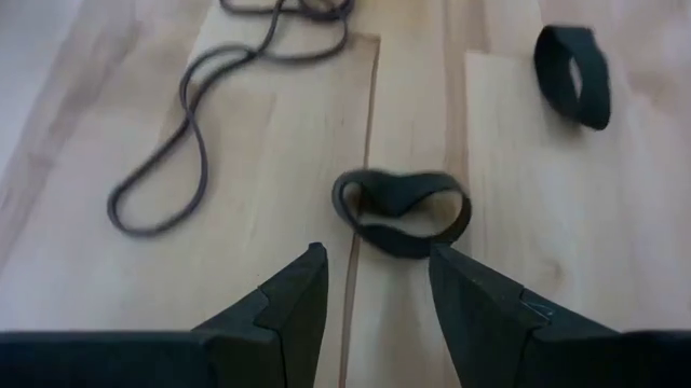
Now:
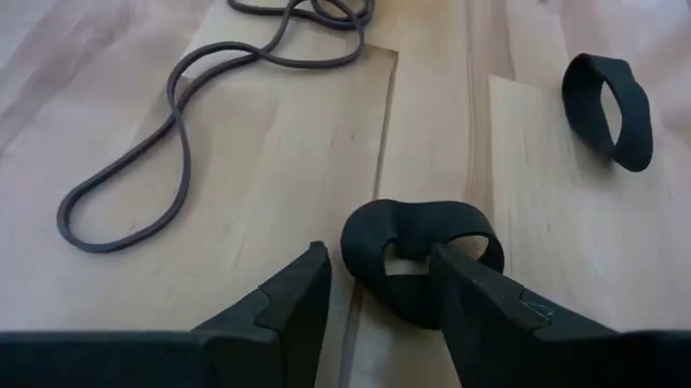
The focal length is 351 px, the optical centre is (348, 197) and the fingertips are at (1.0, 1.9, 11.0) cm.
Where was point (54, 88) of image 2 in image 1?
[86, 104]
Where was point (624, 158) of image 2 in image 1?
[585, 120]
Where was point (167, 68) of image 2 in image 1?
[177, 74]
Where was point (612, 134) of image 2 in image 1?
[577, 98]
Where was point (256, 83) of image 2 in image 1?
[254, 79]
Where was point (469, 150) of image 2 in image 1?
[446, 122]
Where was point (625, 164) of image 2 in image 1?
[588, 125]
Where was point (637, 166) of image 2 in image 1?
[597, 126]
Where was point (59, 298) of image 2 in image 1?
[113, 277]
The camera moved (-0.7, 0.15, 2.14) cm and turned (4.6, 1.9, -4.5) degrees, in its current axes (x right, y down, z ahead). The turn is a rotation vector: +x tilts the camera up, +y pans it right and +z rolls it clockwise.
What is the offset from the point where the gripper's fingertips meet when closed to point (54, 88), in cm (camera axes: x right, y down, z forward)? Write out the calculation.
Same point in image 1: (86, 104)
Lens distortion: small
Without the rotation = (86, 104) rotated by (-4.6, -1.9, 4.5) degrees = (80, 111)
Disparity in x = 80 − 54 = 26 px
Pixels from centre = 80 − 348 = -268 px
Depth = (focal length × move right − pixels from centre × move ahead) ÷ disparity = (351 × (-0.7) − (-268) × 2.14) ÷ 26 = (-245.7 − (-573.52)) ÷ 26 = 327.82 ÷ 26 = 12.6 cm
Right of the camera ≈ -10.7 cm
Down from the camera ≈ -4.0 cm
From the fingertips = (right, down, depth) − fingertips = (-10.7, -4.0, 12.6) − (1.0, 1.9, 11.0) = (-11.7, -5.9, 1.6) cm
Is that point where the fingertips would close? no
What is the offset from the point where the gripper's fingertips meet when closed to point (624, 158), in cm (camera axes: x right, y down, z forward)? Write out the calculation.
Same point in image 1: (585, 120)
Lens distortion: small
Without the rotation = (585, 120) rotated by (-4.6, -1.9, 4.5) degrees = (570, 168)
Disparity in x = 570 − 624 = -54 px
Pixels from centre = 570 − 348 = 222 px
Depth = (focal length × move right − pixels from centre × move ahead) ÷ disparity = (351 × (-0.7) − 222 × 2.14) ÷ (-54) = (-245.7 − 475.08) ÷ (-54) = -720.78 ÷ (-54) = 13.3 cm
Right of the camera ≈ 10.6 cm
Down from the camera ≈ -1.5 cm
From the fingertips = (right, down, depth) − fingertips = (10.6, -1.5, 13.3) − (1.0, 1.9, 11.0) = (9.6, -3.4, 2.3) cm
Is that point where the fingertips would close? no
